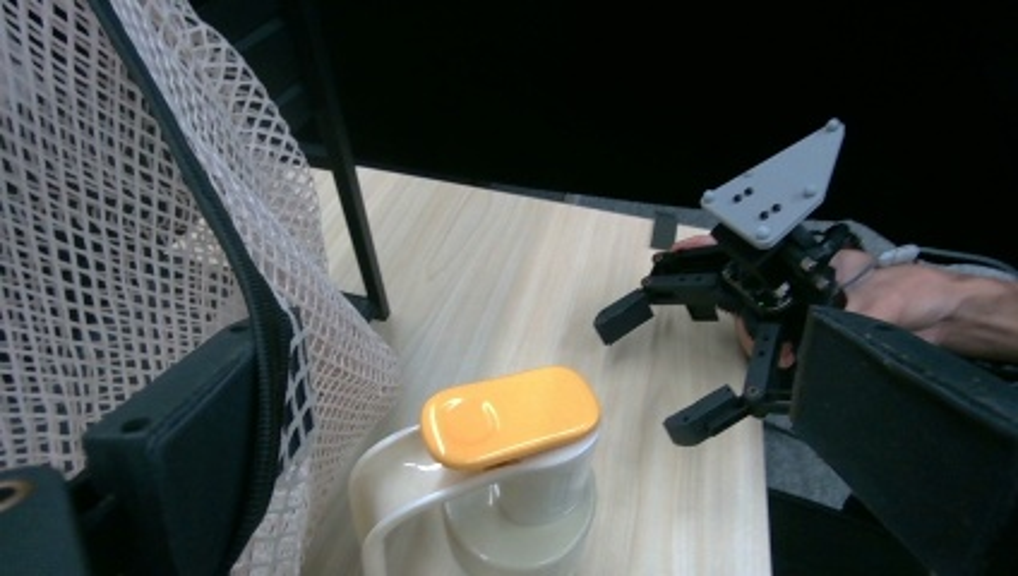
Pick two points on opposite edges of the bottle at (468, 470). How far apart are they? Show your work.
True size ≈ 7.9 cm
Edge pixels: (351, 470), (591, 470)
Size in the image = 591 − 351 = 240 px
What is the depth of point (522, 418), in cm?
15.1
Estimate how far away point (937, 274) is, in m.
0.32
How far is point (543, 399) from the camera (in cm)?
15.7
